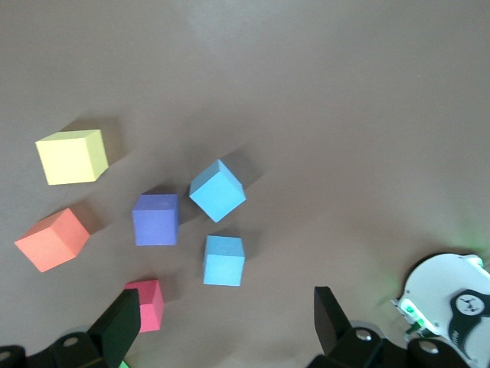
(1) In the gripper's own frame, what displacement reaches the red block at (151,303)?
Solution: left 14.5 cm / down 17.4 cm / forward 31.2 cm
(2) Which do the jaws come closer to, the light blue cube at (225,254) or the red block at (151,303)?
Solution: the light blue cube
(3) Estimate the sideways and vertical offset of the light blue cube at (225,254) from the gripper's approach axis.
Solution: left 2.1 cm / down 8.9 cm
